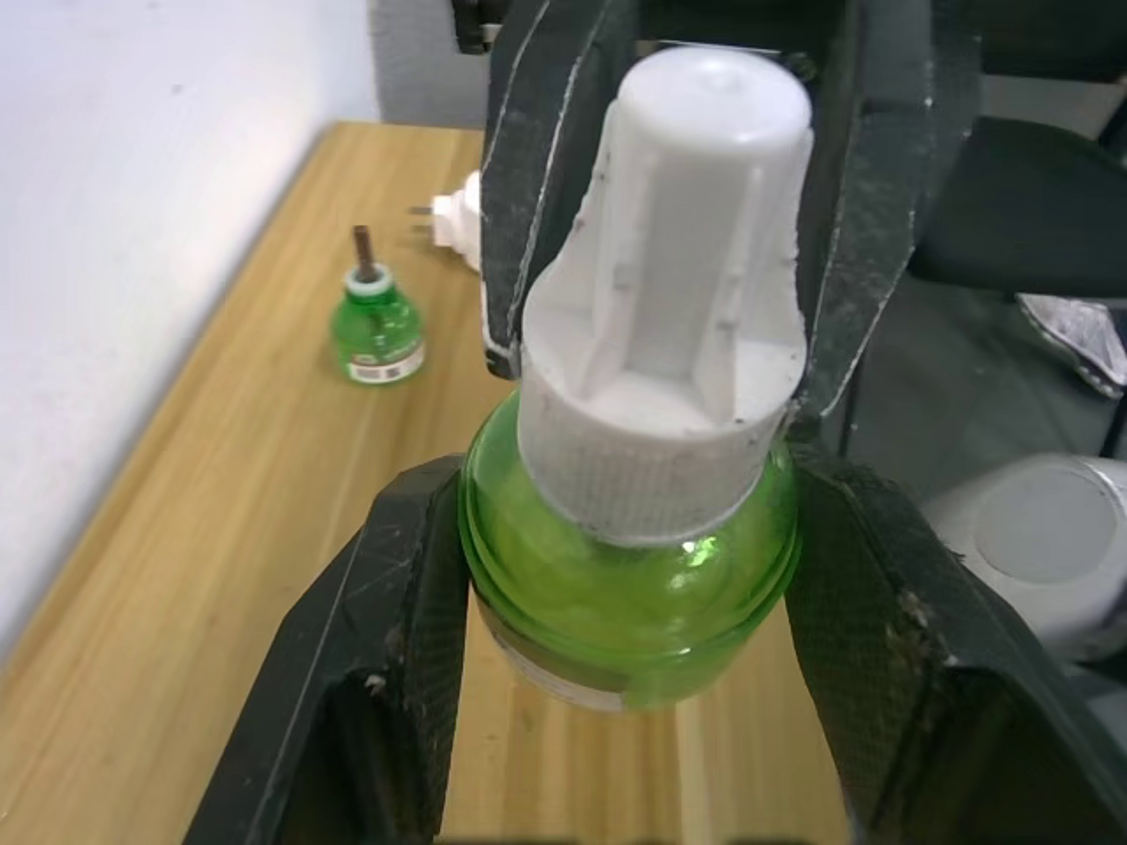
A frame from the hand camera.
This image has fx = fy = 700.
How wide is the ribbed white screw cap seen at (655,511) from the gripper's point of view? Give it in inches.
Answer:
0.9
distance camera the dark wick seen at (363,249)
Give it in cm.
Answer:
30.8
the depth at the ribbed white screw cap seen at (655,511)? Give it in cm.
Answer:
6.5
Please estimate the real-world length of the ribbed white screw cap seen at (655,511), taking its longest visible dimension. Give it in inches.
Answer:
1.7
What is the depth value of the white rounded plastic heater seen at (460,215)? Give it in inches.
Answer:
15.9
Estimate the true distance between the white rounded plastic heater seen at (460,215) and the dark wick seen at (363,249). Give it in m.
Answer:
0.109
